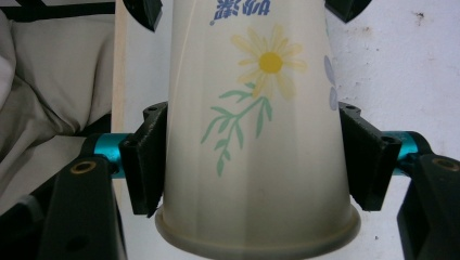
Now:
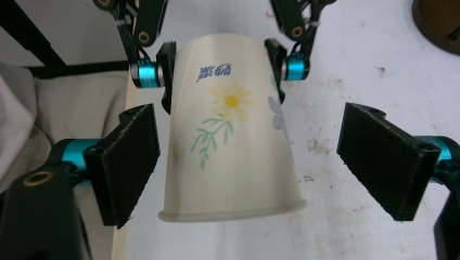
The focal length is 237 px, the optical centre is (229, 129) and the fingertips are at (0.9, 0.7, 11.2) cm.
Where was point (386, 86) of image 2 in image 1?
[423, 35]
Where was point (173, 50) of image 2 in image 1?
out of view
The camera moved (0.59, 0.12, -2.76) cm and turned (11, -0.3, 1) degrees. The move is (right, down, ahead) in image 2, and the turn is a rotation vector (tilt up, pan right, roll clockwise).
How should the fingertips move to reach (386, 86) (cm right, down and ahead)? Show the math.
In image 1: (423, 35)
Lens distortion: small
Corrected for the turn = (423, 35) rotated by (-11, 0.3, -1) degrees = (413, 81)
Disparity in x = 413 - 386 = 27 px
Pixels from centre = 413 - 229 = 184 px
Depth = (focal length * move right - pixels from centre * move ahead) / disparity = (237 * 0.59 - 184 * (-2.76)) / 27 = (139.83 - (-507.84)) / 27 = 647.67 / 27 = 24.0 cm
Right of the camera ~ 16.1 cm
Down from the camera ~ -4.5 cm
Offset = (right, down, depth) - fingertips = (16.1, -4.5, 24.0) - (0.9, 0.7, 11.2) = (15.2, -5.2, 12.8) cm
Between the fingers? no
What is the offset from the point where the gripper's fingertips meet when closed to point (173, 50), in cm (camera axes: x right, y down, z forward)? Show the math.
In image 1: out of view, so can't triangulate
Depth ~ 14.5 cm
Right of the camera = (x - centre x) * depth / focal length = (173 - 229) * 14.5 / 237 = -3.4 cm
Down from the camera = (y - centre y) * depth / focal length = (50 - 129) * 14.5 / 237 = -4.8 cm
Offset = (right, down, depth) - fingertips = (-3.4, -4.8, 14.5) - (0.9, 0.7, 11.2) = (-4.3, -5.5, 3.3) cm
Between the fingers? no
